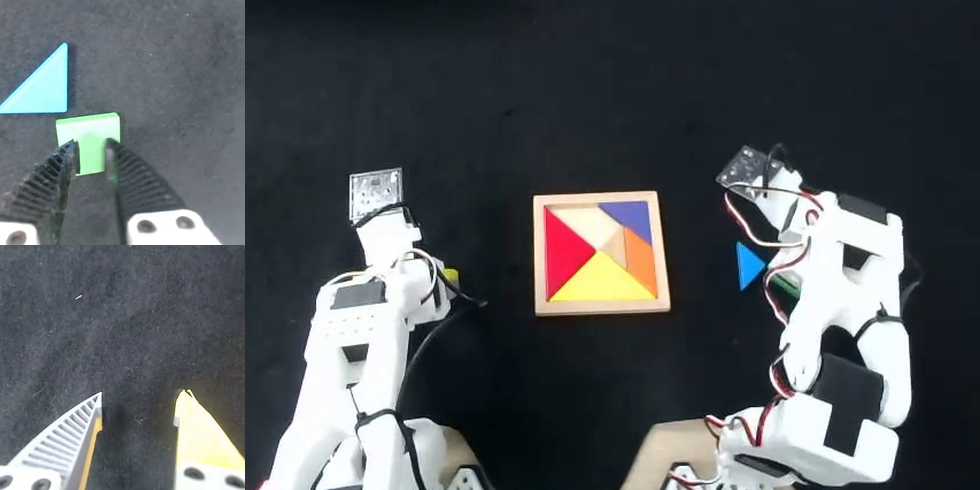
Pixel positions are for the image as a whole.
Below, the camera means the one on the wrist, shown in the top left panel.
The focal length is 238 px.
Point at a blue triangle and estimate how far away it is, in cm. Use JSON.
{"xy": [44, 90], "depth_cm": 12.1}
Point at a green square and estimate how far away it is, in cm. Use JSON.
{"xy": [88, 128], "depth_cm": 13.3}
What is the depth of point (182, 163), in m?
0.170
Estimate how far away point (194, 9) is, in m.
0.129
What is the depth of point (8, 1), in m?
0.109
